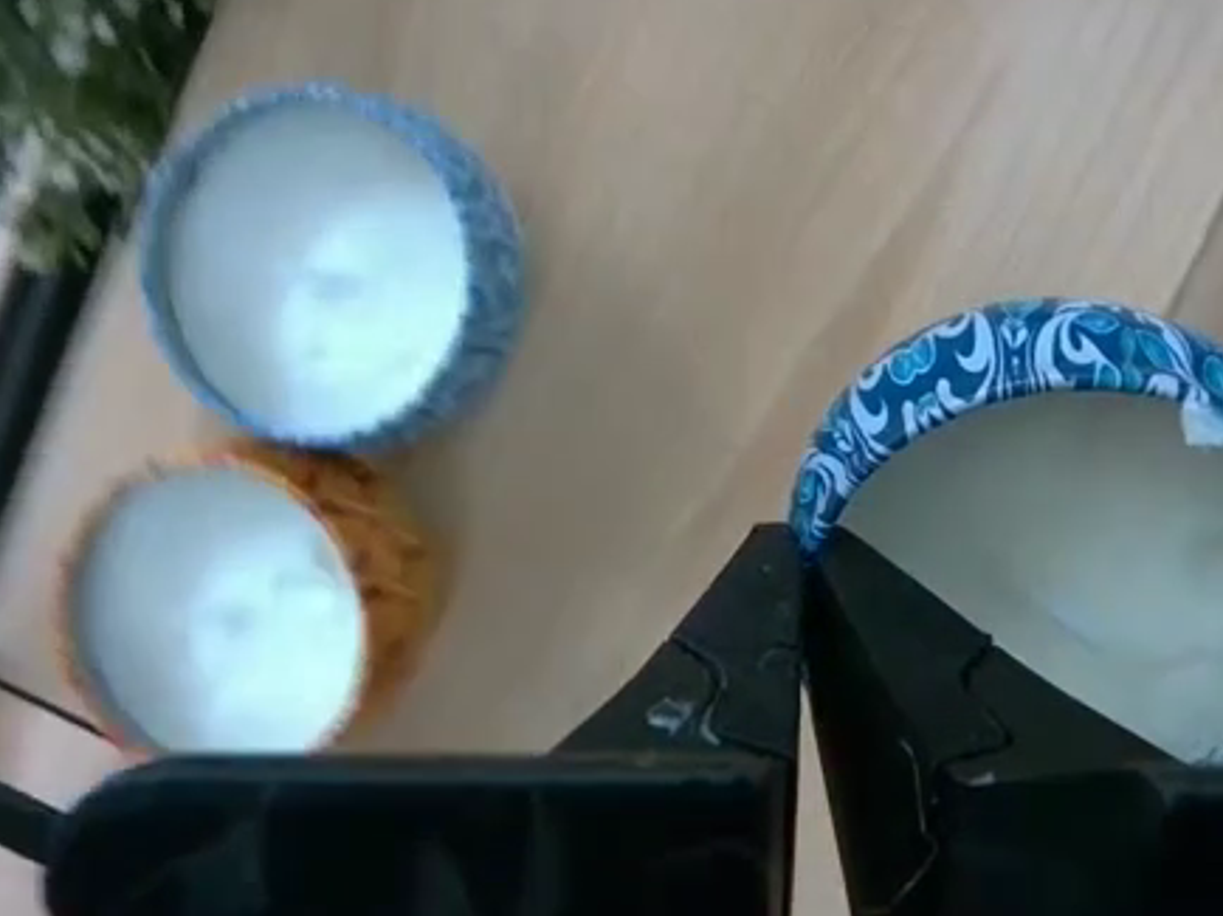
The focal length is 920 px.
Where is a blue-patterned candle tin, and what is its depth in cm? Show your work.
Location: (474, 359)
Endpoints: (143, 274), (520, 258)
Apparent size = √((520 - 143)² + (274 - 258)²) = 377 px
Actual size ≈ 6.1 cm
Distance from the camera = focal length × actual size / apparent size = 920 × 6.1 / 377 = 14.9 cm
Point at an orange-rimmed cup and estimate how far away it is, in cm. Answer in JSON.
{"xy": [249, 593], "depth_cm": 15.4}
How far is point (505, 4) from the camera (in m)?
0.175
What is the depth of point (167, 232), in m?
0.150
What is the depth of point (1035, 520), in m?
0.114
